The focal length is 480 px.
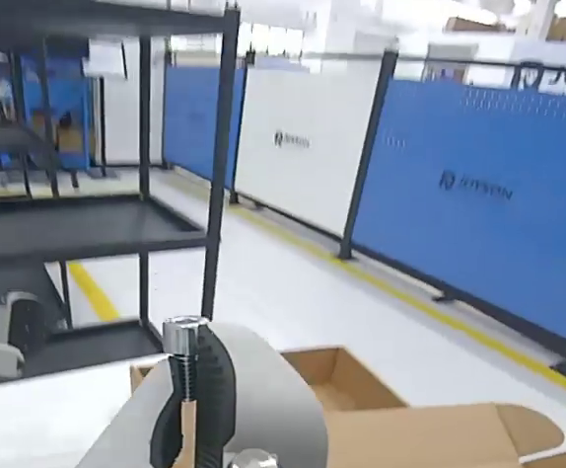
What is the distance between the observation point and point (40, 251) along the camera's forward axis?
0.79 m

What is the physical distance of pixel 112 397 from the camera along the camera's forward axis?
0.66 metres

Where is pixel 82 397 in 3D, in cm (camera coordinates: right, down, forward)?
(-30.2, 24.2, 64.9)

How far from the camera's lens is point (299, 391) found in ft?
0.34

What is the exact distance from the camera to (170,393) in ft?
0.35

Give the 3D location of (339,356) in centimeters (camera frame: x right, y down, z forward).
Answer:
(8.4, 18.7, 71.8)

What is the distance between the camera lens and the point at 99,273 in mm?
2531

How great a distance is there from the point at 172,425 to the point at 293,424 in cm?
2.9

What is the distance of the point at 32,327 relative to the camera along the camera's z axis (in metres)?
0.39

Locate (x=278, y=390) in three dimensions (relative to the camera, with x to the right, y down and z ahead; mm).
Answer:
(-1, 34, 101)

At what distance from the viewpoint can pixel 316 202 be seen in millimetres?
3410

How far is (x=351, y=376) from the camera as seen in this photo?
2.255ft

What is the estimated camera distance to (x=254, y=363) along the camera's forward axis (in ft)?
0.35
